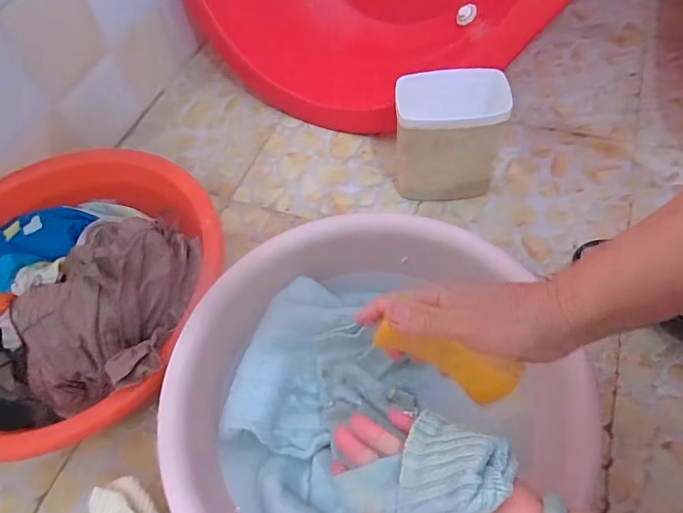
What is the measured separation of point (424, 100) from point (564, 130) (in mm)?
312

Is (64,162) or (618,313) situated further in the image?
(64,162)

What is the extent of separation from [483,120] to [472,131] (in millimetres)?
20

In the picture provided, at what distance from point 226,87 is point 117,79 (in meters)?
0.186

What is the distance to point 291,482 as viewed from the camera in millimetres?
485

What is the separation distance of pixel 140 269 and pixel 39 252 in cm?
17.0

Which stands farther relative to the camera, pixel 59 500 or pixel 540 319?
pixel 59 500

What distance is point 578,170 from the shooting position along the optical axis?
760mm

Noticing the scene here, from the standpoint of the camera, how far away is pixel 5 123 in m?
0.733

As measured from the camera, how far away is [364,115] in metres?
0.802

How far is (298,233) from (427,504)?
12.84 inches

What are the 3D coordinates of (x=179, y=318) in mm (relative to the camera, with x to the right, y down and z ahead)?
(-186, 71, 559)

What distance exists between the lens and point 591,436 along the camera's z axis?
1.836 feet

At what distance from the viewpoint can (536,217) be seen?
2.326ft

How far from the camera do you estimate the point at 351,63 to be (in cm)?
87.4

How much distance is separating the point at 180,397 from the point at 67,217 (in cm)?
30.6

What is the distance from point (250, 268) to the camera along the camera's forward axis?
536 millimetres

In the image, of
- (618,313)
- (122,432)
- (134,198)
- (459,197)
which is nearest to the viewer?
(618,313)

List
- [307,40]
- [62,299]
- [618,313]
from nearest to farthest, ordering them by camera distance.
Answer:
[618,313], [62,299], [307,40]

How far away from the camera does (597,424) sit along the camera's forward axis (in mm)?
566

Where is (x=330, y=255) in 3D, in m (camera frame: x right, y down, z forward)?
(-0.013, -0.001, 0.576)

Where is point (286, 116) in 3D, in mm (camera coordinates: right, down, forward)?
(-100, -251, 873)

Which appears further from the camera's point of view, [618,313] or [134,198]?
[134,198]
